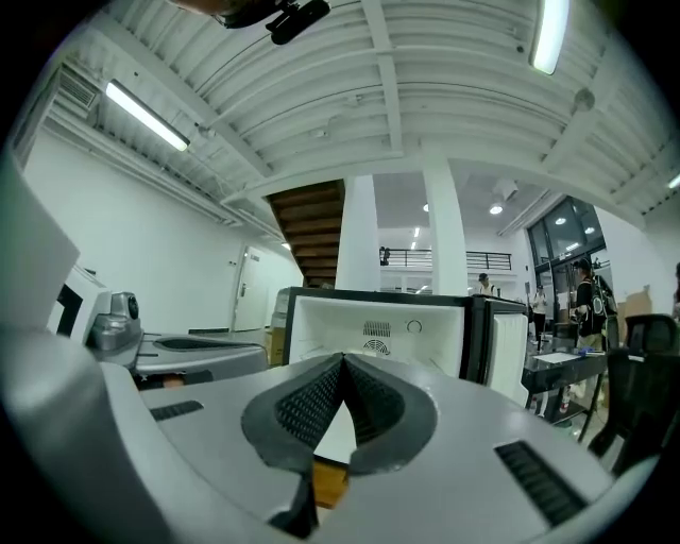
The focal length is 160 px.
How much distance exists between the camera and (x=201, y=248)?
9.013ft

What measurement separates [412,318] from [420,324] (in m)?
0.034

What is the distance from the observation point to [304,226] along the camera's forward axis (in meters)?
2.727

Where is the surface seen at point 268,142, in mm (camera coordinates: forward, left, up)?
(1577, 932, 1650)

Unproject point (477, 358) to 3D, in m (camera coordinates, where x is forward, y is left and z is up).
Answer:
(0.228, -0.255, -0.160)

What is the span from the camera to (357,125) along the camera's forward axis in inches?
53.59

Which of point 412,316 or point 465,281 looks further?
point 465,281

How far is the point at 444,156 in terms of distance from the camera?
4.102 ft

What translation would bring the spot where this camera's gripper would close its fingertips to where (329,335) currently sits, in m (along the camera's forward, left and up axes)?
(0.481, 0.041, -0.181)

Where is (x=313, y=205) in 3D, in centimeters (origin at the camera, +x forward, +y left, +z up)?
(241.4, 45.3, 109.0)

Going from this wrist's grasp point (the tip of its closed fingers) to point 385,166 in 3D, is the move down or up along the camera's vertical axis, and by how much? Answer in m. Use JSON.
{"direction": "up", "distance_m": 1.273}

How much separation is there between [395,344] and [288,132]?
7.430 feet

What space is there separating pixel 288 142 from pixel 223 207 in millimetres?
2011

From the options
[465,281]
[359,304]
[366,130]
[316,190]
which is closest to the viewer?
[359,304]

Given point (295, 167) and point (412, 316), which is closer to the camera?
point (412, 316)

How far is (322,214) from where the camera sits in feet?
8.363

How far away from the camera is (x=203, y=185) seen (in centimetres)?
221.4

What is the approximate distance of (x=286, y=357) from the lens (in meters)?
0.391

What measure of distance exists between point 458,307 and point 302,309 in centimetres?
37.7

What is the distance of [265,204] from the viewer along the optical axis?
2.506m

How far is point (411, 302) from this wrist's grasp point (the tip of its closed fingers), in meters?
0.281

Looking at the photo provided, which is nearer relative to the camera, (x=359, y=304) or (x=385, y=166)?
(x=359, y=304)

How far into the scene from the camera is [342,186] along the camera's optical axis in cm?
215.6

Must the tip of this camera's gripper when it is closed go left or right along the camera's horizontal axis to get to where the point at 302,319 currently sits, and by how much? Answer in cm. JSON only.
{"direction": "left", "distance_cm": 10.0}

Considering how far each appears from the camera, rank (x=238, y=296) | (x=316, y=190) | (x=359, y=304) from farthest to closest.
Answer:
1. (x=238, y=296)
2. (x=316, y=190)
3. (x=359, y=304)

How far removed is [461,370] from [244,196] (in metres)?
3.093

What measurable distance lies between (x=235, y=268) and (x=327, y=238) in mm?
2643
